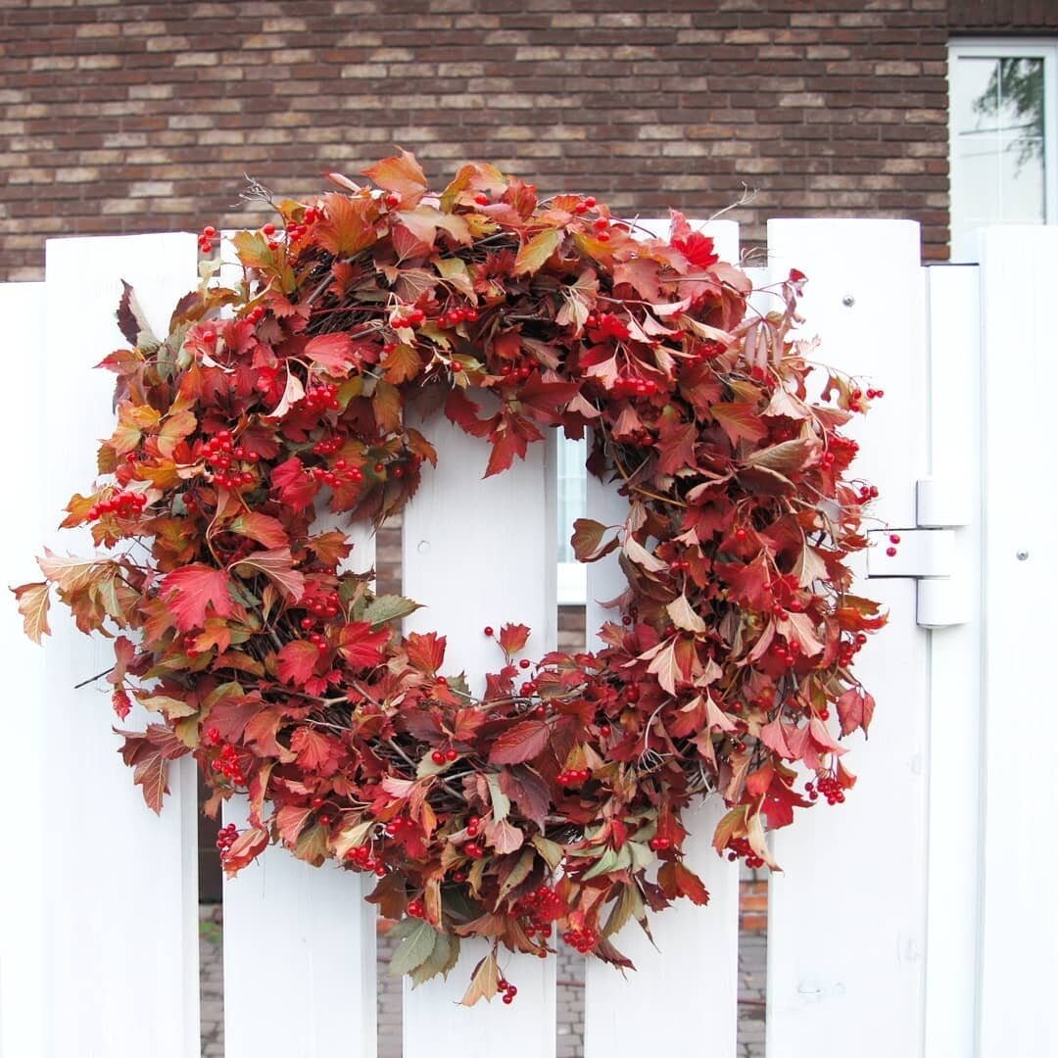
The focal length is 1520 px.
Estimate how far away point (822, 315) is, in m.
1.148
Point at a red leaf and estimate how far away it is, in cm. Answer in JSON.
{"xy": [196, 595], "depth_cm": 102.9}
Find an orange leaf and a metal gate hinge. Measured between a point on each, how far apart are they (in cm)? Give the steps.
Orange leaf: at (399, 176), depth ≈ 105.4 cm
Metal gate hinge: at (930, 553), depth ≈ 114.1 cm
Gap across the image ≈ 47.1 cm
Depth gap = 114.1 - 105.4 = 8.7 cm
Straight-line distance = √(gap across the image² + depth gap²) = √(47.1² + 8.7²) = 47.9 cm
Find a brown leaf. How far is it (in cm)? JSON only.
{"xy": [520, 743], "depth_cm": 105.0}
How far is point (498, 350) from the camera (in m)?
1.066
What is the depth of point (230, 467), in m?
1.037
